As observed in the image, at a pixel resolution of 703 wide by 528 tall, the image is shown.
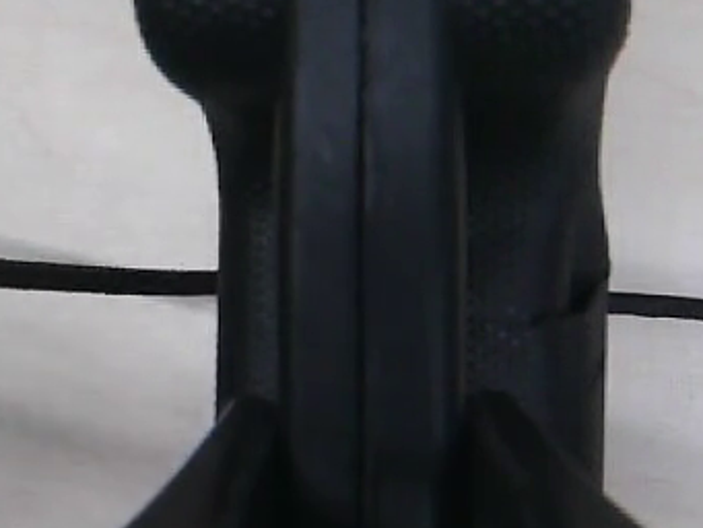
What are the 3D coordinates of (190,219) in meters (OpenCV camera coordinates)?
(-0.054, -0.015, 0.339)

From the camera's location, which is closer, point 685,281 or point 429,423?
point 429,423

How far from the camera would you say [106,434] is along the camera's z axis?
339 millimetres

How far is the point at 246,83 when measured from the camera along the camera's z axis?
0.12 metres

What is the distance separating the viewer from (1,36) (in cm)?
35.3

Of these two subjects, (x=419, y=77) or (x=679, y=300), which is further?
(x=679, y=300)

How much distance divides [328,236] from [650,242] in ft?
0.75

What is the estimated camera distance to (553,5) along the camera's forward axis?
111mm

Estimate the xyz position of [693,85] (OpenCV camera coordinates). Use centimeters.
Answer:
(10.6, -5.6, 31.8)

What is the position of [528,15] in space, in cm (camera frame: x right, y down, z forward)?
(1.9, -2.7, 11.1)

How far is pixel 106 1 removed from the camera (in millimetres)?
348

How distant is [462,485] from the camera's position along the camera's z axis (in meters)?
0.11

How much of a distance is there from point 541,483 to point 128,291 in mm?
262

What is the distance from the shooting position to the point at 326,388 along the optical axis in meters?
0.11

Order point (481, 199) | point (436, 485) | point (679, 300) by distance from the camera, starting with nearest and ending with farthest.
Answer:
point (436, 485), point (481, 199), point (679, 300)

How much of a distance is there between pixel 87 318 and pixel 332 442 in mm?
249

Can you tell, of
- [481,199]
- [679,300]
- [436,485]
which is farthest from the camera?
[679,300]

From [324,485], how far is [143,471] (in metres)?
0.24

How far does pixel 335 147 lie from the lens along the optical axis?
110mm

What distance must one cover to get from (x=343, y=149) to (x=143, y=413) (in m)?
0.25

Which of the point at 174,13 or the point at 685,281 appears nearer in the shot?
the point at 174,13

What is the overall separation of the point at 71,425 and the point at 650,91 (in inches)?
8.56

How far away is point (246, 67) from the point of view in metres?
0.12
